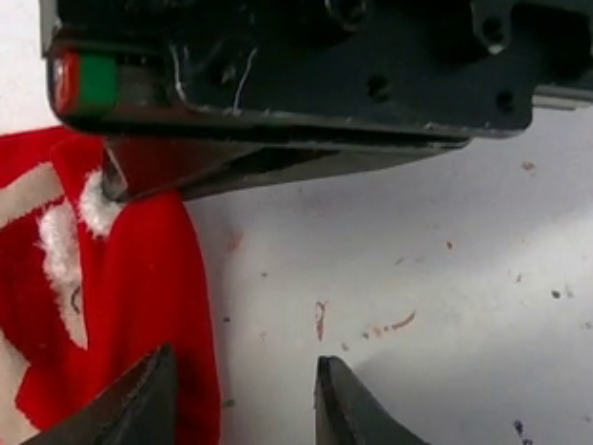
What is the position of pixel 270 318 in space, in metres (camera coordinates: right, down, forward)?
(-0.006, 0.022, 0.171)

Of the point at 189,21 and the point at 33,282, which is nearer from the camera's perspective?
the point at 189,21

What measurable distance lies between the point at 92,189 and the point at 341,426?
87 millimetres

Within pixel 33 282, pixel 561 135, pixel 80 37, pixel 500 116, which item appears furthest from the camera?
pixel 561 135

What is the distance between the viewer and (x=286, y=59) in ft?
0.275

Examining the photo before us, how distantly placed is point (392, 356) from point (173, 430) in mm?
54

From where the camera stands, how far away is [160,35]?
7.8cm

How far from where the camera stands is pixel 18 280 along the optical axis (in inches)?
6.23

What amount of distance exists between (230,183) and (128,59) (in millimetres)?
58

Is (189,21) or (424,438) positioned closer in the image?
(189,21)

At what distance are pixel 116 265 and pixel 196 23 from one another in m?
0.085

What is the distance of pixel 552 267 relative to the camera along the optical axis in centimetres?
17.6

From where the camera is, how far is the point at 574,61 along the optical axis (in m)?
0.103

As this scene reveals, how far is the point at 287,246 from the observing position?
0.576 ft

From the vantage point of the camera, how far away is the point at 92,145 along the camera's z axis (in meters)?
0.169

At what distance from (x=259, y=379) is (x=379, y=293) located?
1.34 inches

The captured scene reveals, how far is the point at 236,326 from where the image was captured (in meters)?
0.170

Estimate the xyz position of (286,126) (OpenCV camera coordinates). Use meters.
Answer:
(-0.001, -0.012, 0.097)

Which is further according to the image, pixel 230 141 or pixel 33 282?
pixel 33 282

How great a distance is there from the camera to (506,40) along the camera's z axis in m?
0.093

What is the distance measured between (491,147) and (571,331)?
0.157 feet

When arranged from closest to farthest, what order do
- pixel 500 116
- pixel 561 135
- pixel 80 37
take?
pixel 80 37 < pixel 500 116 < pixel 561 135

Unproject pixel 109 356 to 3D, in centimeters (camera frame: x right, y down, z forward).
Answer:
(-3.9, 2.8, 15.3)
